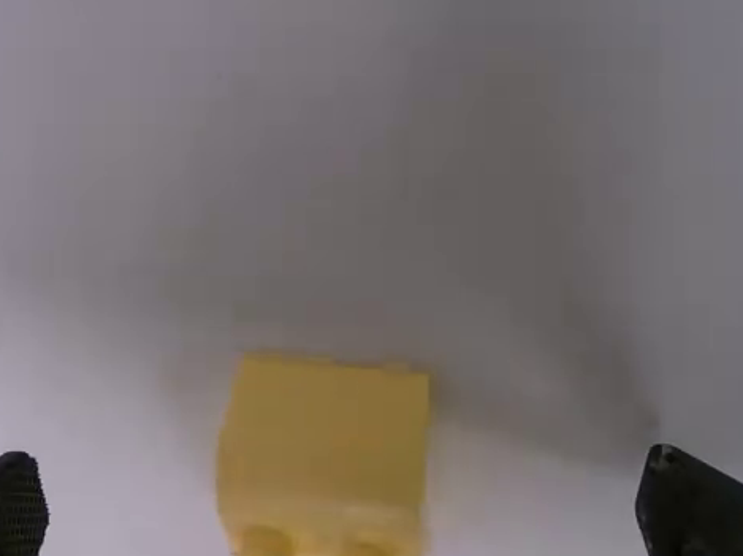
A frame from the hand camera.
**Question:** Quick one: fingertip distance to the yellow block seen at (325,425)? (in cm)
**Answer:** roughly 1.0 cm

